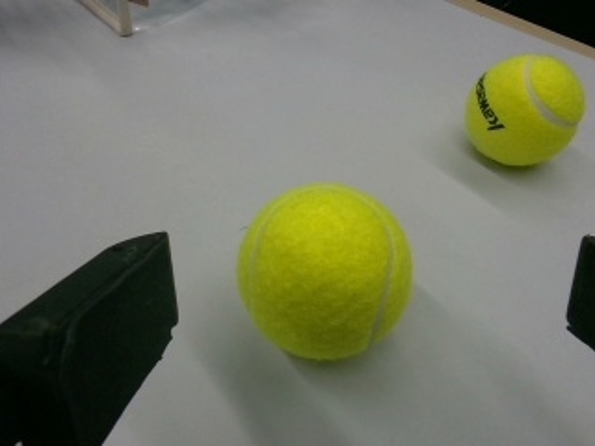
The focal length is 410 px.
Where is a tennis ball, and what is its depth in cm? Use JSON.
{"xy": [324, 255], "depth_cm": 12.7}
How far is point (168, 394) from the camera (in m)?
0.15
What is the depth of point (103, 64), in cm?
32.3
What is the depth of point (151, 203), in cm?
22.2
